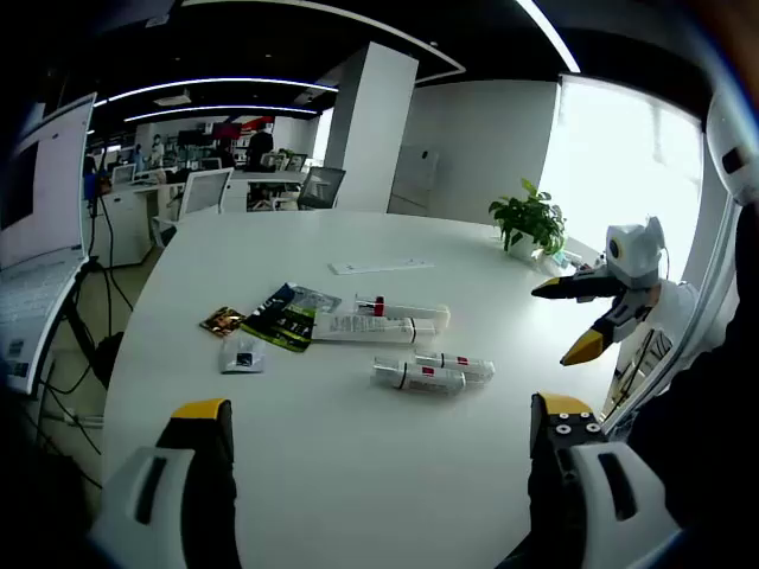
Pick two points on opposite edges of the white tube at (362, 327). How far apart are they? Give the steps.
Physical span ≈ 18.6 cm
Edge pixels: (315, 326), (435, 330)
Span in the image = √((435 - 315)² + (330 - 326)²) = 120 px
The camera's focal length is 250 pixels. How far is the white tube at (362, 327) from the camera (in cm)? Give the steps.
Distance from the camera = focal length · physical span / span in the image = 250 · 18.6 / 120 = 38.8 cm
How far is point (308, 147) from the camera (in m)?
5.587
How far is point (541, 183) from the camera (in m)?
2.056
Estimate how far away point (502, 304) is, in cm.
57.2
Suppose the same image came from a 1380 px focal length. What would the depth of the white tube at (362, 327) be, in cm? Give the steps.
Distance from the camera = focal length · physical span / span in the image = 1380 · 18.6 / 120 = 213.9 cm
